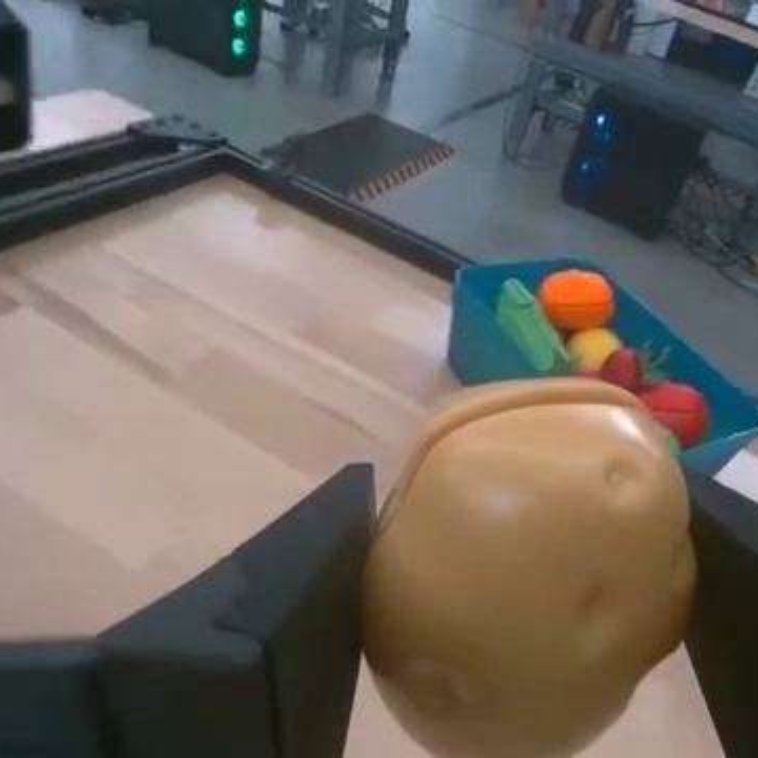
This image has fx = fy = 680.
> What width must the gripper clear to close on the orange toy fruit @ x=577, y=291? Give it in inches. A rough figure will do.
Something like 2 inches.
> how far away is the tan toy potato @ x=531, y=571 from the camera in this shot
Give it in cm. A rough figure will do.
The camera is 8 centimetres from the tan toy potato @ x=531, y=571.
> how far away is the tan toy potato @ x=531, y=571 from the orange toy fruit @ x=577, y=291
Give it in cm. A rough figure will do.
It's about 41 centimetres.
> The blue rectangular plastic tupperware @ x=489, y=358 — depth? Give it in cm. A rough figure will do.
It's roughly 44 centimetres from the lens.
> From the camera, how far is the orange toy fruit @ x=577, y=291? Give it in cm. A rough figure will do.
It's 48 centimetres away.
